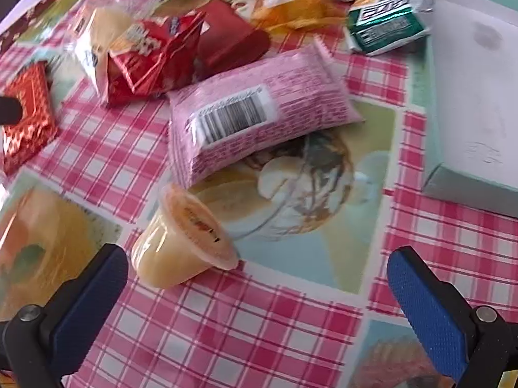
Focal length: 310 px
Input: If we want the foil pouch located at (390, 20) and the jelly cup located at (180, 244) less likely to touch, which way should the foil pouch located at (390, 20) be nudged sideways in the picture, left or right?
Output: right
Input: A card covers exactly one half of the image, left or right. Which half must it be if the jelly cup located at (180, 244) is showing?
Output: right
Input: If a photographer sorted just the jelly cup located at (180, 244) and the foil pouch located at (390, 20) into near and far layers, would the jelly cup located at (180, 244) go in the foreground or the background?
Output: the foreground
Input: For the tray located at (504, 198) to come early in a sideways sweep across the picture, which side should the sweep start on, left or right?
Output: right
Input: Looking from the camera, on which side of the barcoded packet located at (257, 112) would you fail to find the foil pouch located at (390, 20), right or left?
Output: left
